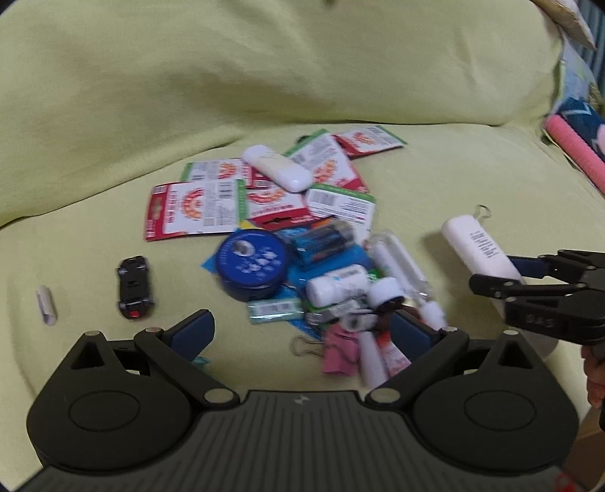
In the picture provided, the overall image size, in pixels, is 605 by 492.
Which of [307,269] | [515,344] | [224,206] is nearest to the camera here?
[515,344]

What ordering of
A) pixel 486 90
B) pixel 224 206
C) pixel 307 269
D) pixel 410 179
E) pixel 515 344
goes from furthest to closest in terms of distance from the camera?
pixel 486 90
pixel 410 179
pixel 224 206
pixel 307 269
pixel 515 344

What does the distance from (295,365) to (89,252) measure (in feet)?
0.899

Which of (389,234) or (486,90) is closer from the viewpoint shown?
(389,234)

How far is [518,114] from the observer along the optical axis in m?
0.590

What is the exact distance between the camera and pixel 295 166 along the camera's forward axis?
0.353 meters

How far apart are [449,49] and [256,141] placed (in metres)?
0.428

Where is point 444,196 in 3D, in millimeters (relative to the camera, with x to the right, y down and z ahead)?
(202, -70, 380)

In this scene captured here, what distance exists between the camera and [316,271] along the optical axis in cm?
26.7

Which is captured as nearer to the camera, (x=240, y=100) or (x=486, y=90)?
(x=240, y=100)

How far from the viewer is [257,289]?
24.2 centimetres

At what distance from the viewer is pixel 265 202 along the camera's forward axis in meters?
0.329

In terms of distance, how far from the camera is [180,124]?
379mm

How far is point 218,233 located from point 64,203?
0.961ft

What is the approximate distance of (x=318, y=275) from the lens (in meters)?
0.265

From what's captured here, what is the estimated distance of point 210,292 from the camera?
0.837 feet

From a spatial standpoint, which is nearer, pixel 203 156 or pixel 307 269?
pixel 307 269

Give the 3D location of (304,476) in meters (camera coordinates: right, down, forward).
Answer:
(0.000, 0.040, 0.038)

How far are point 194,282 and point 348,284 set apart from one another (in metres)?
0.145

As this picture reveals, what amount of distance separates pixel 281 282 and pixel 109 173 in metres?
0.330

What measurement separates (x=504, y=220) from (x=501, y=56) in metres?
0.448

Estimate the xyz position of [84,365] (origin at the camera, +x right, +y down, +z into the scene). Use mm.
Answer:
(-73, 40, 67)

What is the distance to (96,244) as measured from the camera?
284 millimetres
